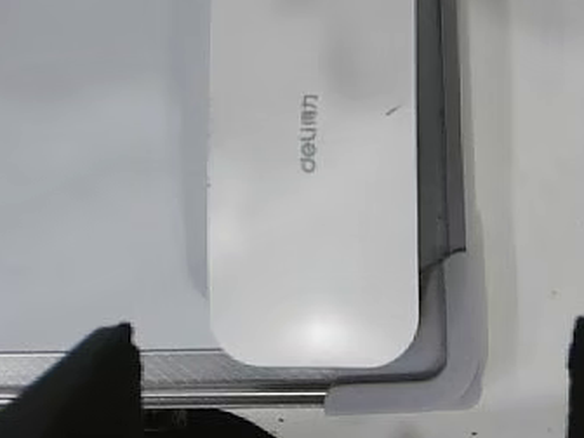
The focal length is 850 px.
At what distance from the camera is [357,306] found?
24.0 cm

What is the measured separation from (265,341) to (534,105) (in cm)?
11.4

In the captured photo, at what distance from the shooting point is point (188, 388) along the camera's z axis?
27.3cm

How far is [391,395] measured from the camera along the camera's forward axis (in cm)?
25.7

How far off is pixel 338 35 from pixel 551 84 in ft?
0.246

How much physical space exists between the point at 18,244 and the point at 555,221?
175mm

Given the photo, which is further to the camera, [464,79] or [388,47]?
[464,79]

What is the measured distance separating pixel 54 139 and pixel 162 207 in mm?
43

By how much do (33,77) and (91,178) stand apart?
0.131ft

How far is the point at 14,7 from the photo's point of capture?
295 mm

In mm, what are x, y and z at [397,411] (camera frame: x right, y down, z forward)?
(32, 58, 256)

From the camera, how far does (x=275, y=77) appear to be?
24.6 cm

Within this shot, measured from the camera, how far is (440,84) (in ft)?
0.878

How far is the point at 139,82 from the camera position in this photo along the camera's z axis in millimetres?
286

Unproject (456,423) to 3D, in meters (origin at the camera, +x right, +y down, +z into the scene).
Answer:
(0.052, 0.065, 0.270)

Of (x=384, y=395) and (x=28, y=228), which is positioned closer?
(x=384, y=395)

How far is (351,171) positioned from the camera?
0.239 meters

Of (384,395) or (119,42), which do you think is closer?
(384,395)

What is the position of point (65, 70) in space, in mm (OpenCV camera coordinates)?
(-75, -50, 291)

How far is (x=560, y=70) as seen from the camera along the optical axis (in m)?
0.268

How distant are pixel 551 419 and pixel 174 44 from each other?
6.75 inches
